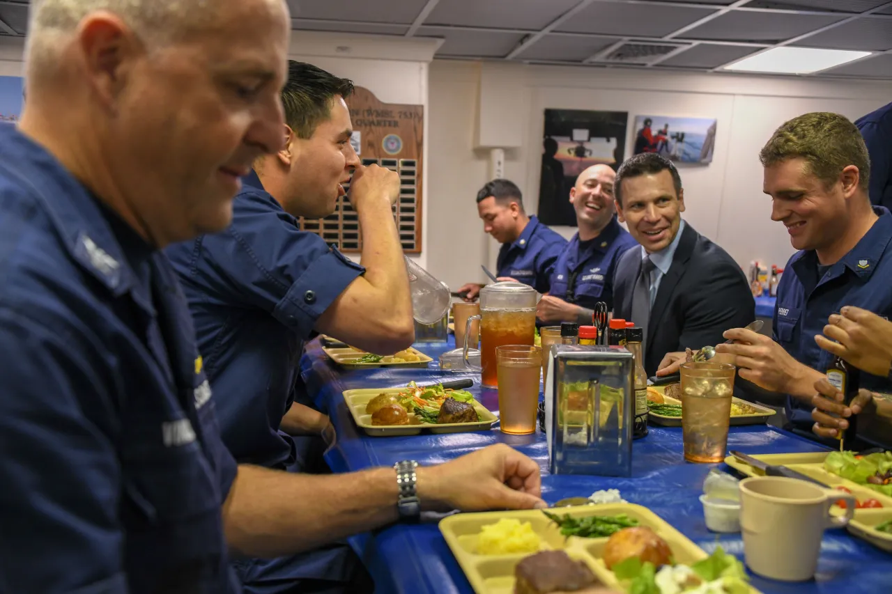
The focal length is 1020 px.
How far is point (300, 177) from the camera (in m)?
1.772
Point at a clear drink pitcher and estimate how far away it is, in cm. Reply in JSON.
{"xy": [502, 324], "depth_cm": 187.5}
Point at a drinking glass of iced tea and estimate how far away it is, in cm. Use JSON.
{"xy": [706, 409], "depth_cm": 144.8}
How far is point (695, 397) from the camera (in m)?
1.453
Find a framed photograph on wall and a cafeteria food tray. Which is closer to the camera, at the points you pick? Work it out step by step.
Framed photograph on wall: at (575, 155), depth ≈ 462.9 cm
Cafeteria food tray: at (414, 424), depth ≈ 162.4 cm
Compare the depths: 162.4 < 462.9
Closer: cafeteria food tray
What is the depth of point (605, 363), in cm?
136.0
